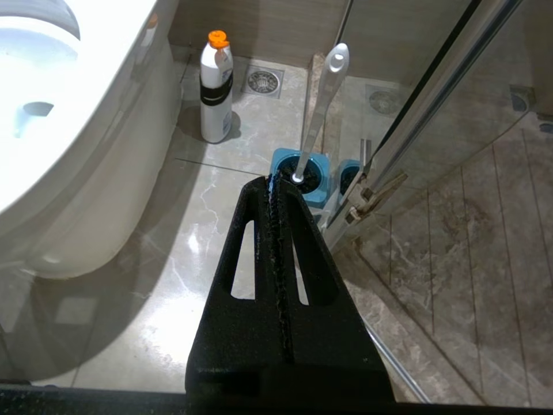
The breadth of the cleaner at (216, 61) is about 6.0 cm.
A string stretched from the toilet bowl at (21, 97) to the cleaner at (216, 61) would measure 32.6 cm.
